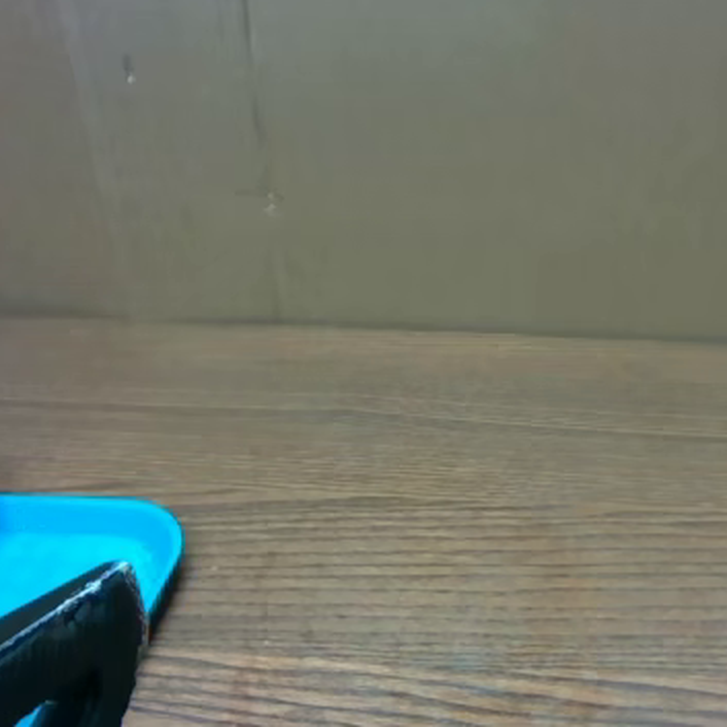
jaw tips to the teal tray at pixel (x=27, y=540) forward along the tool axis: 208 mm
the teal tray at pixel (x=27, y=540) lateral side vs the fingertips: left
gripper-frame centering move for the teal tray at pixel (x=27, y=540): left: 233 mm, then down: 168 mm
